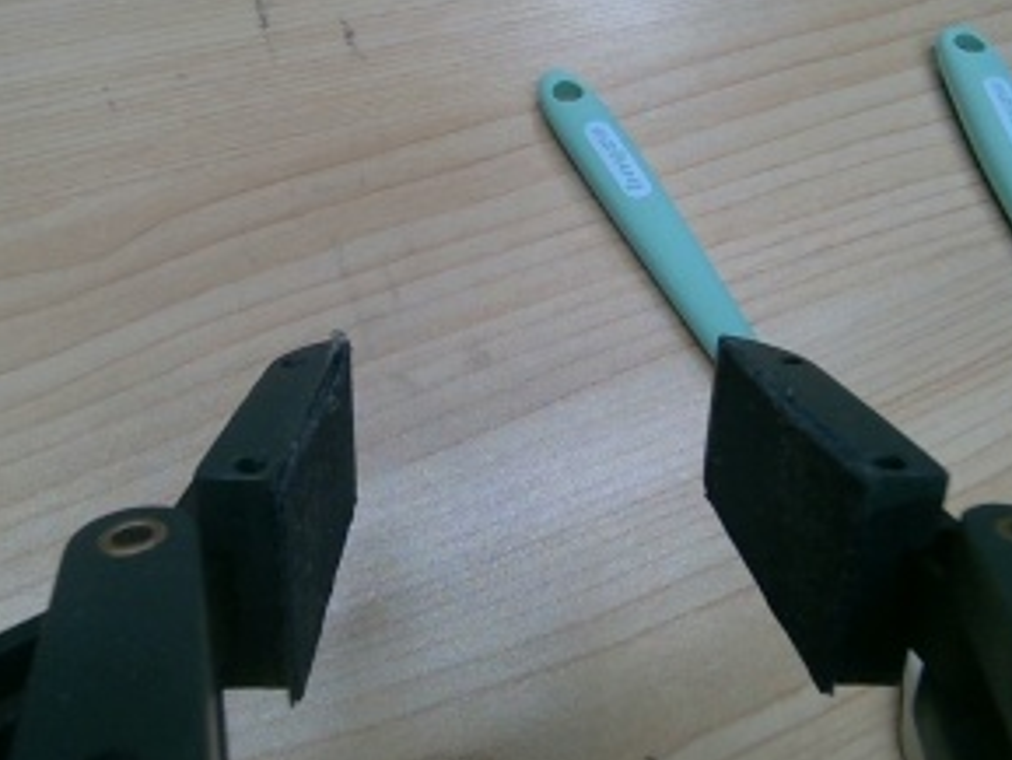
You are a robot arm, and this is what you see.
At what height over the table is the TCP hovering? ~46 millimetres.
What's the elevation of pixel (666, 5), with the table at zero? ~0 millimetres.
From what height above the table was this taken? ~146 millimetres.
